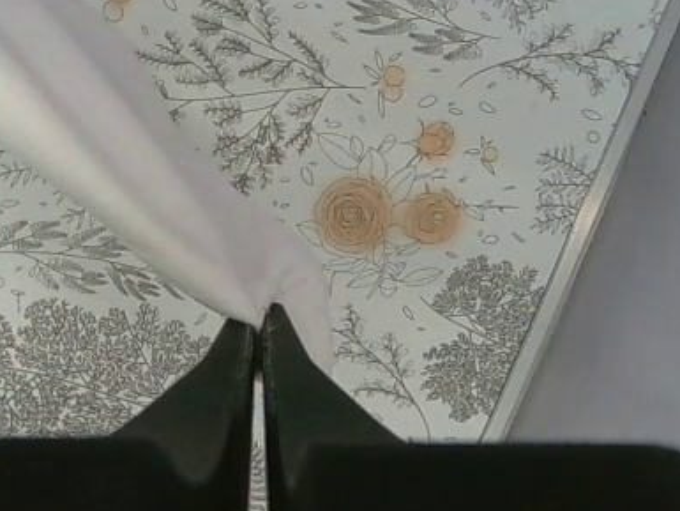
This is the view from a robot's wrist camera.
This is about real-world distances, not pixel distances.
Distance between the point at (75,306) and the point at (0,423) please
No need to be exact. Answer in a sentence.
=> The 3D distance between the point at (75,306) and the point at (0,423) comes to 73 mm.
i need the depth for the point at (664,480)
No need to be exact. Answer in a sentence.
=> Seen from the camera, the point at (664,480) lies at a depth of 35 mm.
The point at (672,253) — depth? No need to be exact. Answer in a sentence.
=> The point at (672,253) sits 355 mm from the camera.
Along the viewing direction, how far away is the point at (371,216)? No need to be exact. Answer in a sentence.
=> Measured from the camera, the point at (371,216) is 356 mm away.
Is the point at (226,57) less than 800 mm from the camera? True or false?
=> True
